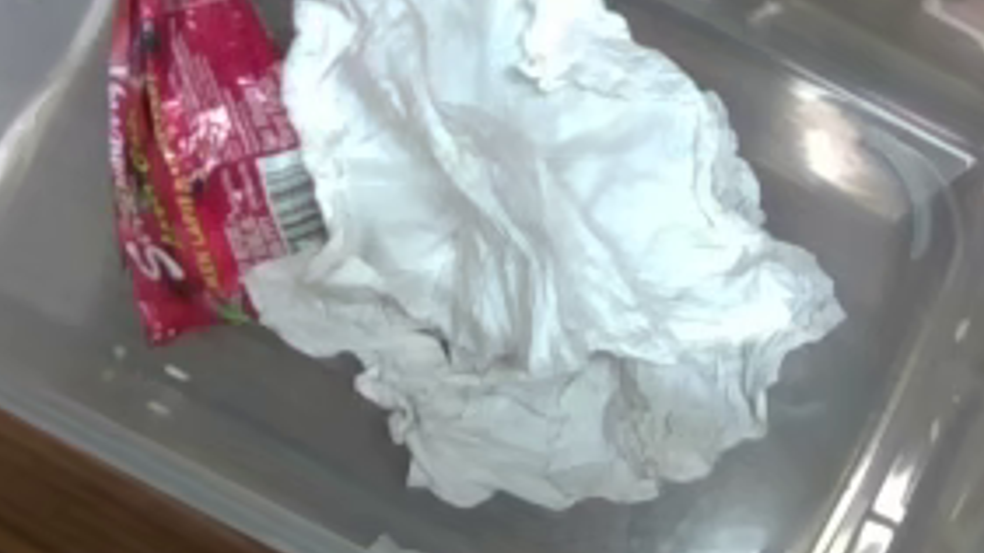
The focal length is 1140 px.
length the white tissue at [558, 288] please
Tell me briefly.
Lengthwise, the white tissue at [558, 288] comes in at around 6.4 inches.
